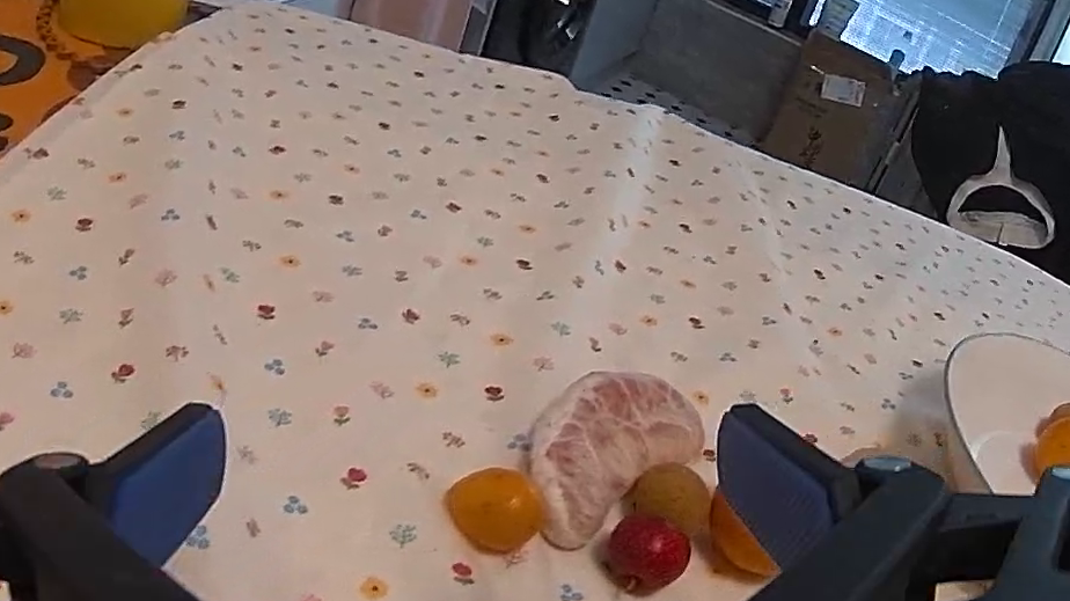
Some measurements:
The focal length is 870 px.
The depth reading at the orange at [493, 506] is 24.0 centimeters.
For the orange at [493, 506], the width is 2.6 centimeters.
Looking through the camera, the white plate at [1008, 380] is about 37.2 centimeters away.
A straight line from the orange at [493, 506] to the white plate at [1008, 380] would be 29.5 centimeters long.
